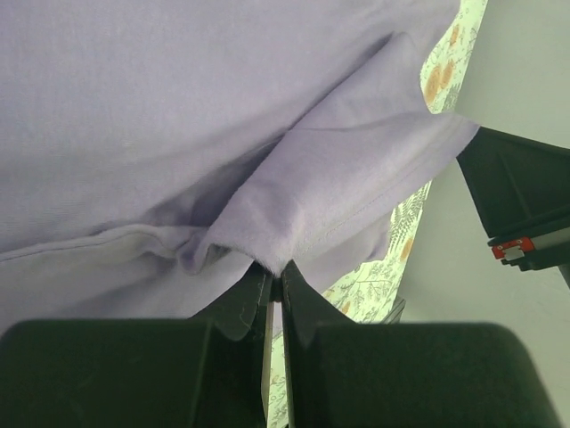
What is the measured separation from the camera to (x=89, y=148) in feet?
0.35

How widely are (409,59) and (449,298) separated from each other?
17.40 inches

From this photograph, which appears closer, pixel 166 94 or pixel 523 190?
pixel 166 94

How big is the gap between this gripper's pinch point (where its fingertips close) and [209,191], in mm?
41

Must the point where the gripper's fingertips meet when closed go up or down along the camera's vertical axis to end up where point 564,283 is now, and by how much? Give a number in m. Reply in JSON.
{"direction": "down", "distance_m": 0.068}

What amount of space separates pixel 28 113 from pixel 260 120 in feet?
0.33

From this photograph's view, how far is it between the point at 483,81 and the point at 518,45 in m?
0.05

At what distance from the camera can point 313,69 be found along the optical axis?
188 mm

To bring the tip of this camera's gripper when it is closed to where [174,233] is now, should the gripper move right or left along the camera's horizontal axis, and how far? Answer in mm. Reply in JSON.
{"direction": "left", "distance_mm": 38}

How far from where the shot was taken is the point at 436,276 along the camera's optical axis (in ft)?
1.80

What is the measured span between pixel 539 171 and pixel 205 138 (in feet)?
0.62

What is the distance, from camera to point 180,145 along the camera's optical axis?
5.31 inches

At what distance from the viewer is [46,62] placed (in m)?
0.09

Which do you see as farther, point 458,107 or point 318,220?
point 458,107

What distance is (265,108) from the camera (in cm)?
17.0

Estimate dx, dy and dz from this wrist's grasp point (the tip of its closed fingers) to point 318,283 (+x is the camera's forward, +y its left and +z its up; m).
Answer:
(0.121, -0.033, -0.034)

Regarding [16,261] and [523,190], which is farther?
[523,190]

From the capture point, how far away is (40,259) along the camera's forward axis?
4.19 inches

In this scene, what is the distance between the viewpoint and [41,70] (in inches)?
3.58

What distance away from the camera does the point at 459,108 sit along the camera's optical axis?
1.503 feet

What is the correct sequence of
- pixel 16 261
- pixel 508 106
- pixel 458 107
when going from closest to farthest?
pixel 16 261 → pixel 508 106 → pixel 458 107

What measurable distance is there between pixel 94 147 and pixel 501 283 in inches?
21.69

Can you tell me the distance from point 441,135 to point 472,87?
289mm

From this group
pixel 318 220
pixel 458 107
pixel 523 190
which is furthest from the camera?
pixel 458 107

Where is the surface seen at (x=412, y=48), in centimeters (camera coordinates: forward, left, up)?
(22.4, -8.7, 10.9)

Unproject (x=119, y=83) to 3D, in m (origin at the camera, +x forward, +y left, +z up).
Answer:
(0.108, 0.049, 0.042)

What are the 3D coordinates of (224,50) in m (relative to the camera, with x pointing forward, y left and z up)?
(0.138, 0.021, 0.066)
